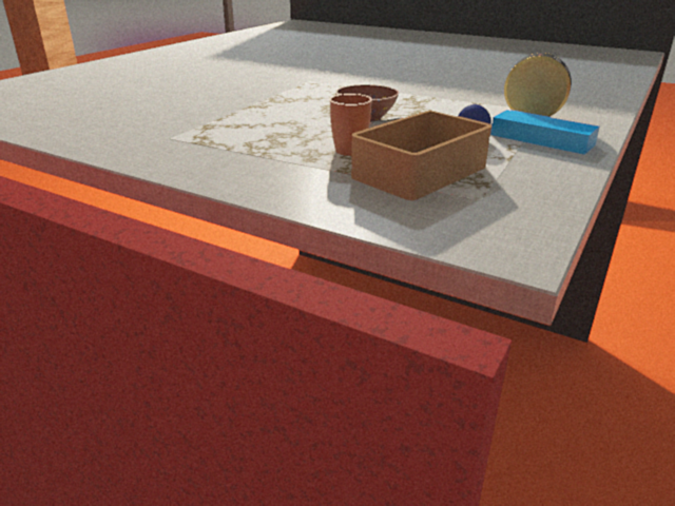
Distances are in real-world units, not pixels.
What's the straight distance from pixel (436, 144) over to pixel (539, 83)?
20.3 cm.
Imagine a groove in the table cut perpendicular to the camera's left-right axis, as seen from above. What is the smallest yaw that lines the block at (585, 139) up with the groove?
53°.
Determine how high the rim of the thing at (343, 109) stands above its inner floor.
5.9 cm.
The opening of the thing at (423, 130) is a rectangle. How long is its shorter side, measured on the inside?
7.7 cm.
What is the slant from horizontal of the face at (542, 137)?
90°.
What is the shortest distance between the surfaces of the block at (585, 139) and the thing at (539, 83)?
4.3 cm.
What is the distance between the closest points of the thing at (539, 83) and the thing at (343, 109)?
23.3 cm.
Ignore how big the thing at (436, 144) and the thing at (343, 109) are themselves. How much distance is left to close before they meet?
3.3 cm.
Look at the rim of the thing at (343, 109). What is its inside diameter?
4.5 cm.
